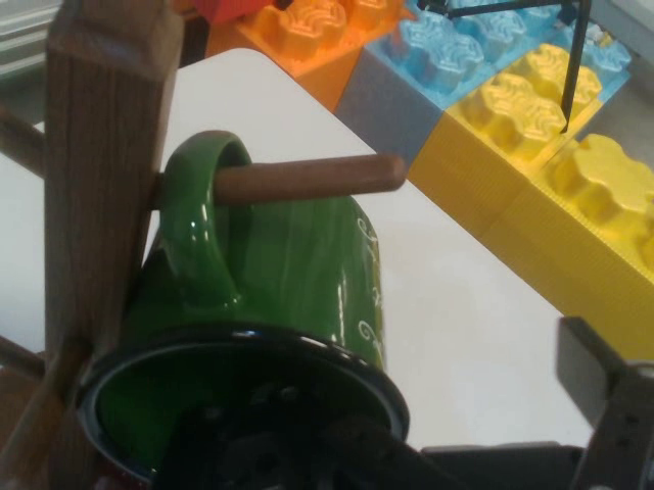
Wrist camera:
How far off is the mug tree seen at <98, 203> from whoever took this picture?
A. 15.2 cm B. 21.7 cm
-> A.
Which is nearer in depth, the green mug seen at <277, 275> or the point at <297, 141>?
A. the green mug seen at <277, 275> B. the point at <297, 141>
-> A.
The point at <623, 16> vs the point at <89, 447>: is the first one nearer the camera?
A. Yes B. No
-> B.
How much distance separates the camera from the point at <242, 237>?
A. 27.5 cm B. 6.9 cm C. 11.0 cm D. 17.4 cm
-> D.
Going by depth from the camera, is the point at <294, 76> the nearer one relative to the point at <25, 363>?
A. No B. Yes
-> A.
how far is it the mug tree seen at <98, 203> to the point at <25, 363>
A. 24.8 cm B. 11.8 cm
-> B.
